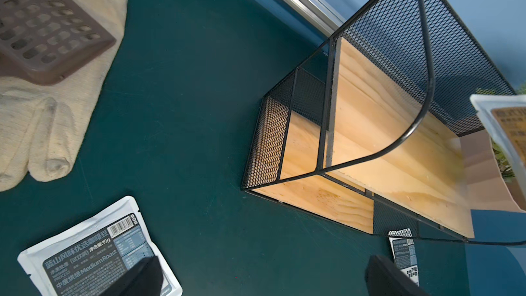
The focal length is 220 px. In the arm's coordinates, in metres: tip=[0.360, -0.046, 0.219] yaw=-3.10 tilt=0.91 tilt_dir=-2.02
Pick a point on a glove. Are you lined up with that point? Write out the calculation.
Glove: at (23, 127)
Where the gripper would land, going straight down: (176, 223)
Offset right in the picture ≈ -0.151 m
Offset up in the picture ≈ 0.088 m
Picture right, in the arm's axes = (cos(yaw), sin(yaw)) = (cos(-3.10), sin(-3.10)) = (-0.999, -0.042)
Picture up, in the arm's axes = (-sin(yaw), cos(yaw)) = (0.042, -0.999)
Move = offset right × picture right + offset up × picture up = -0.151 × (-0.999, -0.042) + 0.088 × (0.042, -0.999) = (0.155, -0.082) m
Target = tip + move = (0.360, -0.046) + (0.155, -0.082) = (0.515, -0.128) m
Length of the move = √(0.155² + (-0.082)²) = 0.175 m
Lined up (within 0.02 m)? 0.175 ≥ 0.02, so no
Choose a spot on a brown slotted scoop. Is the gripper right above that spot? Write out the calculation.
Brown slotted scoop: at (36, 29)
Where the gripper would land, going straight down: (176, 223)
Offset right in the picture ≈ -0.157 m
Offset up in the picture ≈ 0.179 m
Picture right, in the arm's axes = (cos(yaw), sin(yaw)) = (cos(-3.10), sin(-3.10)) = (-0.999, -0.042)
Picture up, in the arm's axes = (-sin(yaw), cos(yaw)) = (0.042, -0.999)
Move = offset right × picture right + offset up × picture up = -0.157 × (-0.999, -0.042) + 0.179 × (0.042, -0.999) = (0.164, -0.172) m
Target = tip + move = (0.360, -0.046) + (0.164, -0.172) = (0.524, -0.218) m
Length of the move = √(0.164² + (-0.172)²) = 0.238 m
Lined up (within 0.02 m)? 0.238 ≥ 0.02, so no
